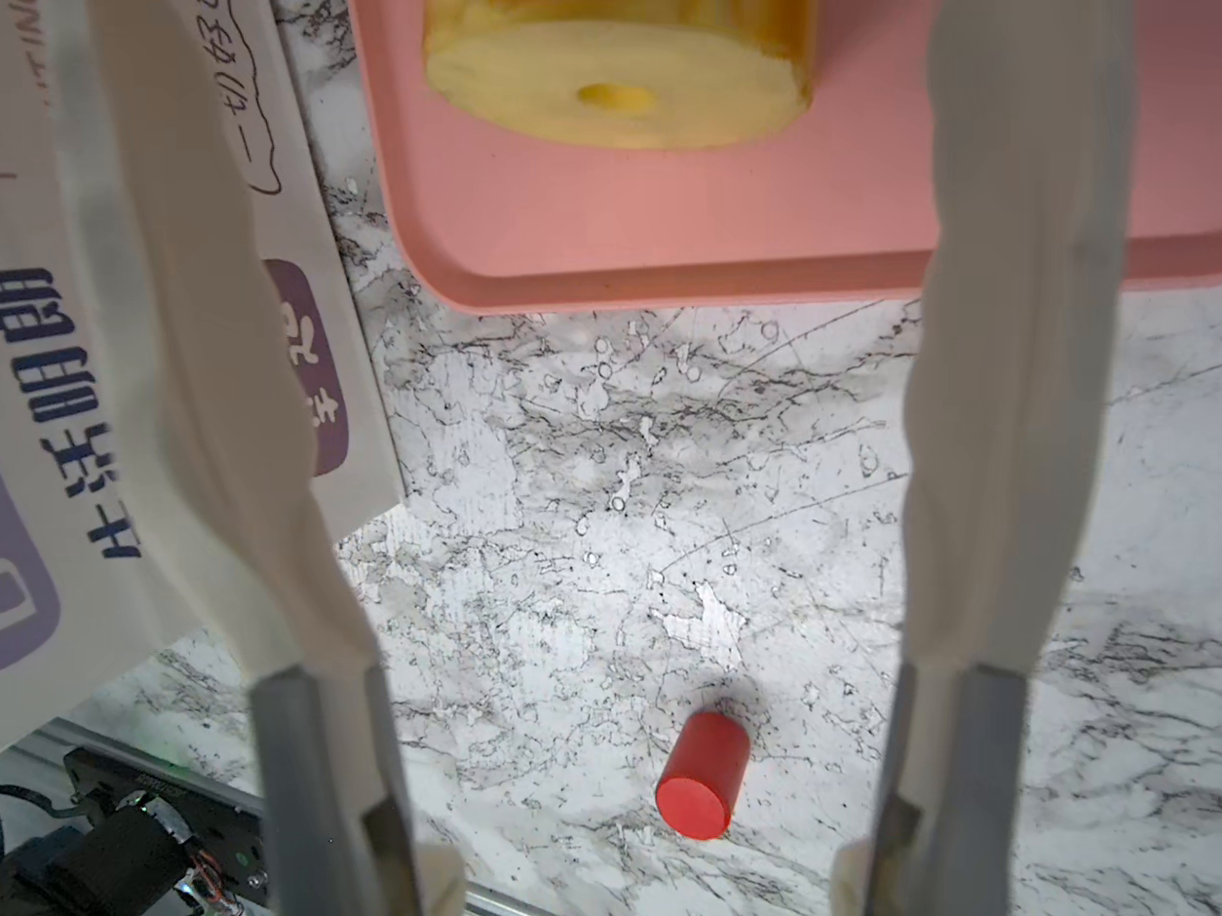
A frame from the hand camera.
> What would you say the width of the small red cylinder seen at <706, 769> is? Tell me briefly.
2.8cm or so.
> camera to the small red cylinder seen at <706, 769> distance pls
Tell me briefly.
Somewhere near 24.3cm.
